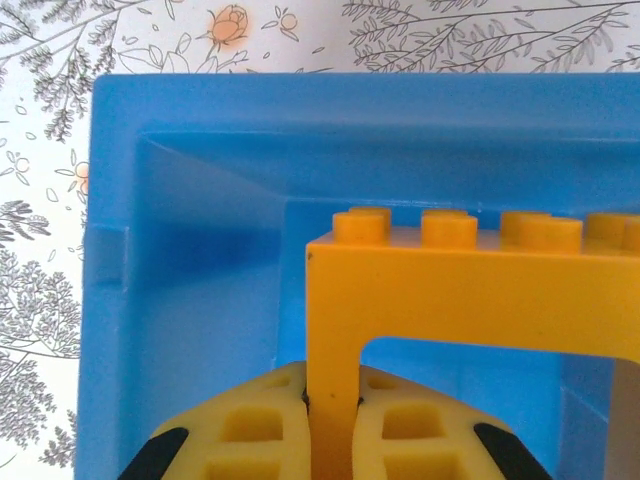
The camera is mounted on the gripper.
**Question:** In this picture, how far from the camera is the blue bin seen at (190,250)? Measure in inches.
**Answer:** Roughly 3.9 in

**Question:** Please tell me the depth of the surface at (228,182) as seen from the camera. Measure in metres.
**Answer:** Roughly 0.117 m

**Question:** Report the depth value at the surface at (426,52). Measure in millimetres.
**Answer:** Roughly 175 mm

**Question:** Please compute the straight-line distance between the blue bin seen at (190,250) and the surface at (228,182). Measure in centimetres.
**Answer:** Roughly 2.7 cm

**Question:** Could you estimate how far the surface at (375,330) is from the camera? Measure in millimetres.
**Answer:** Roughly 67 mm

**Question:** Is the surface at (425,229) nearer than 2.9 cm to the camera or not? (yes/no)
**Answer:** No

